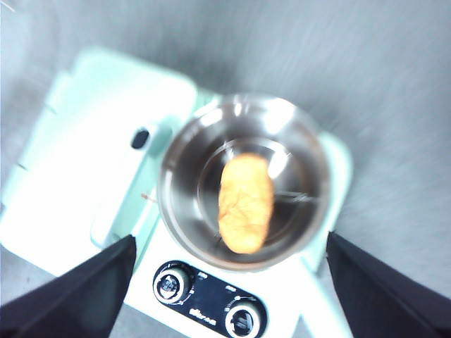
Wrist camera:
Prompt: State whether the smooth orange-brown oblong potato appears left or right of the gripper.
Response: right

